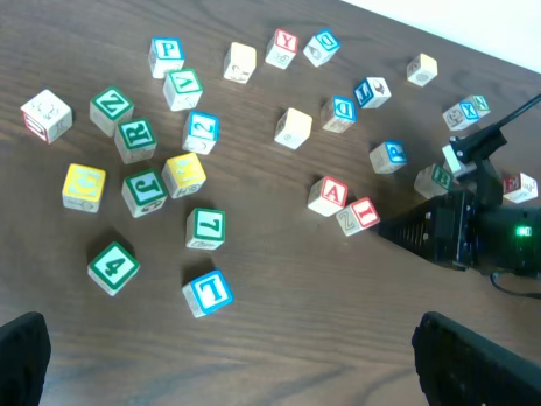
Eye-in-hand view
[INFO] nearest pick (the cube at (84, 177), the cream fish block at (294, 124)): The cube
[INFO] the cream fish block at (294, 124) grip opening: 36 mm
[INFO] the cube at (84, 177) width, estimated: 31 mm
